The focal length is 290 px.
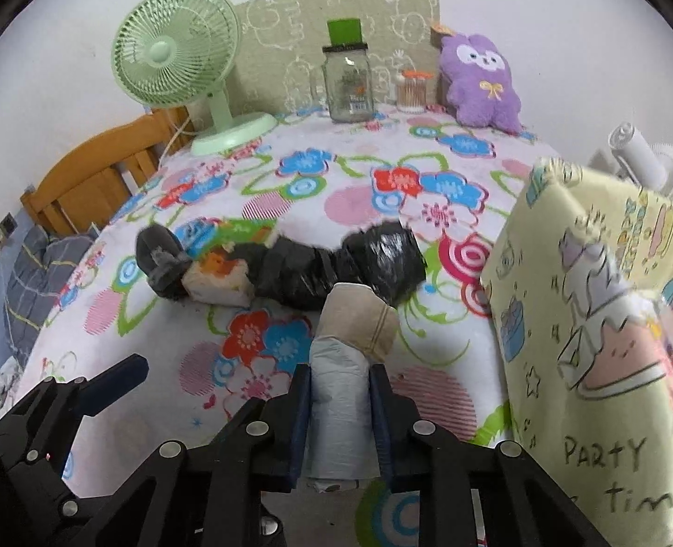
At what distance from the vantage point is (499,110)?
14.24 inches

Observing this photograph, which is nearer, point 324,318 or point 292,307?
point 324,318

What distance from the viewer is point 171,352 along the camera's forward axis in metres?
0.172

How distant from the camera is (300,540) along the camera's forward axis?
8.9cm

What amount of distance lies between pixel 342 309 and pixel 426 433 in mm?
64

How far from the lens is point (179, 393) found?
15.0cm

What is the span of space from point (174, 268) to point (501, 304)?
21.4 cm

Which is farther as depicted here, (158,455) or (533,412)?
(533,412)

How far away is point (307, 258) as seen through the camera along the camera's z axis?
0.537ft

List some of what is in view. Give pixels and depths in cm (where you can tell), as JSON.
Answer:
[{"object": "glass jar", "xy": [348, 90]}, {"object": "green fan", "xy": [178, 61]}, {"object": "purple plush", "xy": [481, 84], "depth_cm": 35.2}]

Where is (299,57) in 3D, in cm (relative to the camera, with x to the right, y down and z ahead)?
(-7.5, -44.0, 45.6)

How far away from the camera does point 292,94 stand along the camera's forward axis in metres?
0.519

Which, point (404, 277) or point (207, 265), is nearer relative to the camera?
point (404, 277)

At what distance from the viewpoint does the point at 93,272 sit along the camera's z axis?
26.2cm

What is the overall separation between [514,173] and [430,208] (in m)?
0.148

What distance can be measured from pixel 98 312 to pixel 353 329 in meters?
0.265

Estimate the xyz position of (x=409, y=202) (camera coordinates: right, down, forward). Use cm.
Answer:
(6.6, -6.5, 25.0)

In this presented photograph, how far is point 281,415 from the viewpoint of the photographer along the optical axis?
81 millimetres
